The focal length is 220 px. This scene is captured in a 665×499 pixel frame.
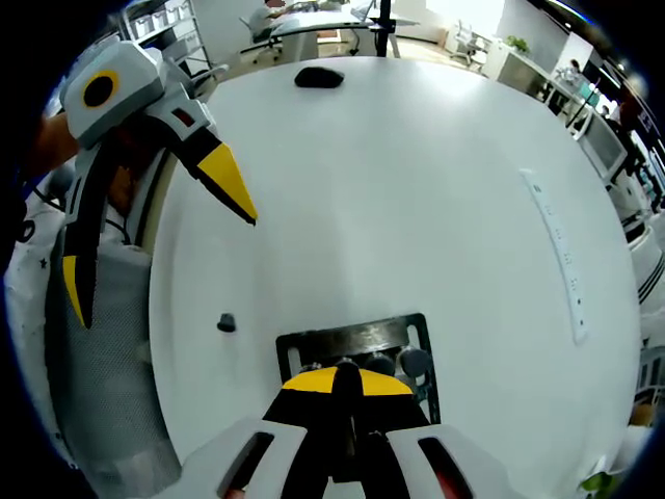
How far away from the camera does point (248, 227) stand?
22.5 cm

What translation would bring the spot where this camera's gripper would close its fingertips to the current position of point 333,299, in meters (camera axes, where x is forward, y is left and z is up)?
(0.076, 0.013, 0.031)

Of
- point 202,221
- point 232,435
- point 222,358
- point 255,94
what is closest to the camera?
point 232,435

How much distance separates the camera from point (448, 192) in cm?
23.9

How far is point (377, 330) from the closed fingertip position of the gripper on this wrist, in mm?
37

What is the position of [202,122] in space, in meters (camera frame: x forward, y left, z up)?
(0.092, 0.086, 0.088)

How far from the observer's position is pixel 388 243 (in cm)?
21.8

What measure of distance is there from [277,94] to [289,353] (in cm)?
43.5

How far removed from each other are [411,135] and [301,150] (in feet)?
0.522

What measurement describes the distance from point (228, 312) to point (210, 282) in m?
0.041

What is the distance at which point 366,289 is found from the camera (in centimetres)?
20.4

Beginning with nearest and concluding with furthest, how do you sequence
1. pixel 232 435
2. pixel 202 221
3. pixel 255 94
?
pixel 232 435 < pixel 202 221 < pixel 255 94

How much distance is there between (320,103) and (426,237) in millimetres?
284

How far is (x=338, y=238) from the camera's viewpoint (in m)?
0.220

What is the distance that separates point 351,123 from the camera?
27.6cm

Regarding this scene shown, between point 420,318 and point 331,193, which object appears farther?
point 331,193

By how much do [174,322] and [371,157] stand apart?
12.24 inches

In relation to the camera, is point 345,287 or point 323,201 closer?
point 345,287

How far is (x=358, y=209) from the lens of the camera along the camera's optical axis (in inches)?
9.05

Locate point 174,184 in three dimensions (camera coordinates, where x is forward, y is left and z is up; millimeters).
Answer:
(251, 263, 128)

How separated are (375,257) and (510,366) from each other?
20.1 centimetres

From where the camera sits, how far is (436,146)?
0.265m

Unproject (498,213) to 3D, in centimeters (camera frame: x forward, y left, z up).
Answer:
(23.2, -20.3, 7.0)

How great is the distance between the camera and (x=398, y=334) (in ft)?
0.493

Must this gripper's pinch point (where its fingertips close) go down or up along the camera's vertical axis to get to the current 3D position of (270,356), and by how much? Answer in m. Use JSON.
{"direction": "down", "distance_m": 0.021}

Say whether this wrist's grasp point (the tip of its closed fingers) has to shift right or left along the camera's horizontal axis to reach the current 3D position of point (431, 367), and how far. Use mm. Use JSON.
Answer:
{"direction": "right", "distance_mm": 78}

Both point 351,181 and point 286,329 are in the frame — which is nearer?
point 286,329
